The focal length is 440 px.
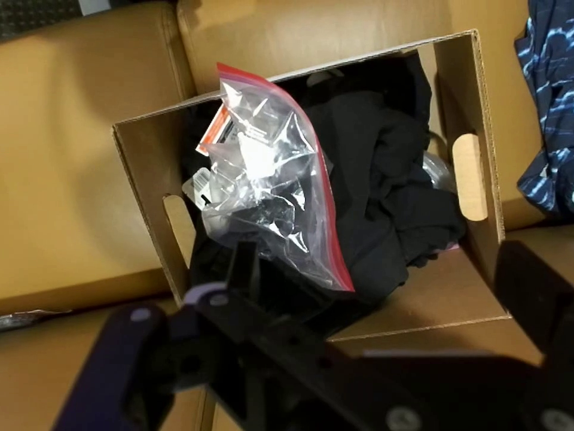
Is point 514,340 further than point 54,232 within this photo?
No

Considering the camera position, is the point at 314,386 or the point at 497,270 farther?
the point at 497,270

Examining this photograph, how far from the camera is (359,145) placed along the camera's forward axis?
46.4 cm

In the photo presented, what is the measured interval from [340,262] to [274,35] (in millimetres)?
450

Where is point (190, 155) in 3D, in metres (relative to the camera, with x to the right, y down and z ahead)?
(-0.135, -0.083, 0.619)

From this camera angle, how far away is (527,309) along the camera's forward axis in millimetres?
138

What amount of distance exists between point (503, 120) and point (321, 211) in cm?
44.4

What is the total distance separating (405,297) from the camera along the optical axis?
58.0cm

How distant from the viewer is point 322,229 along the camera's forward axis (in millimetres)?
426

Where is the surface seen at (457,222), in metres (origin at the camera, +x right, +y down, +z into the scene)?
(0.214, 0.009, 0.546)

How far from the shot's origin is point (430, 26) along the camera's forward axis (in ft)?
2.21

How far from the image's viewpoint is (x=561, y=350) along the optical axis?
8.8cm

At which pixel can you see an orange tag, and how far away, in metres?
(216, 130), 0.576 metres

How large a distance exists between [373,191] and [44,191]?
58.8 centimetres

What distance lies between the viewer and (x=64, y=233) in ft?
2.62

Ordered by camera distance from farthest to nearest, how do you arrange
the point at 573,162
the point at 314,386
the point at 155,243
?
the point at 573,162 → the point at 155,243 → the point at 314,386

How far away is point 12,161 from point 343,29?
23.73 inches

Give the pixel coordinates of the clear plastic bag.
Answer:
(284,191)

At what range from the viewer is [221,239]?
1.754 ft
